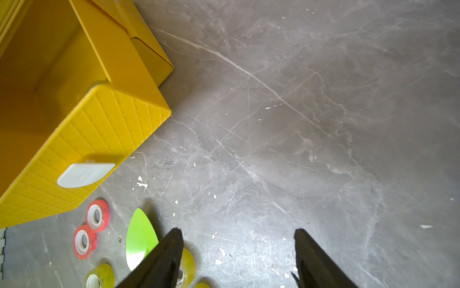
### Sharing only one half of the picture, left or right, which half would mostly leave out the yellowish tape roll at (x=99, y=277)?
right

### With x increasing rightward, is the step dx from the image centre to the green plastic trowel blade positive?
no

